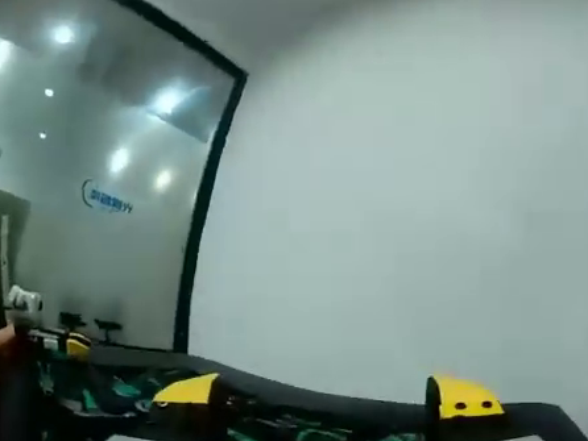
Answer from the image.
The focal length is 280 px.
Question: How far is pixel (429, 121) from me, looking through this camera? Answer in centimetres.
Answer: The camera is 66.6 cm from pixel (429, 121).

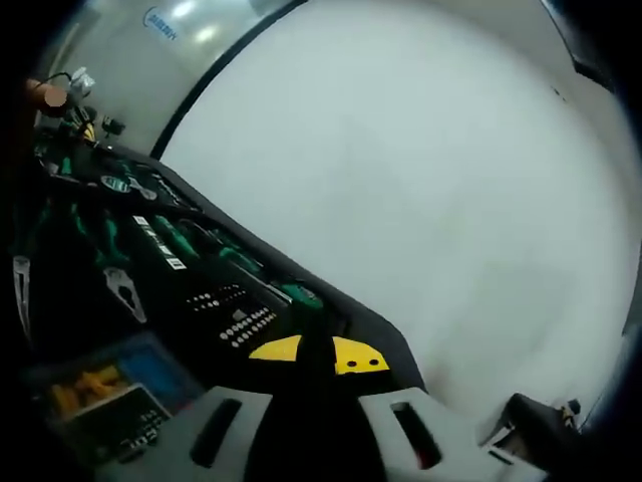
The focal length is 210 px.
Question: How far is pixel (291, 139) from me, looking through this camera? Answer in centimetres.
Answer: The camera is 62.4 cm from pixel (291, 139).

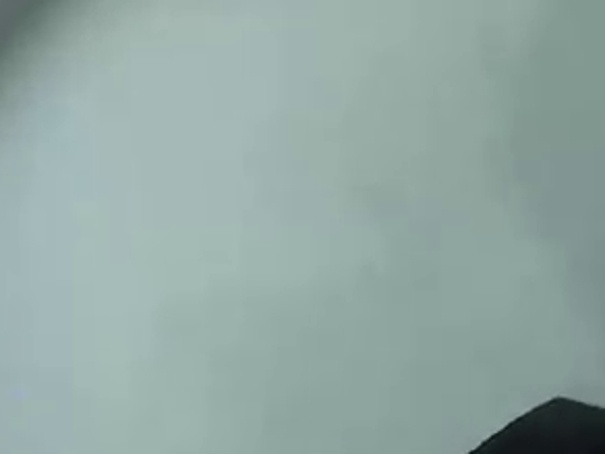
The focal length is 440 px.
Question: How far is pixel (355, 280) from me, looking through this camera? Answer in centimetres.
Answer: The camera is 61.6 cm from pixel (355, 280).

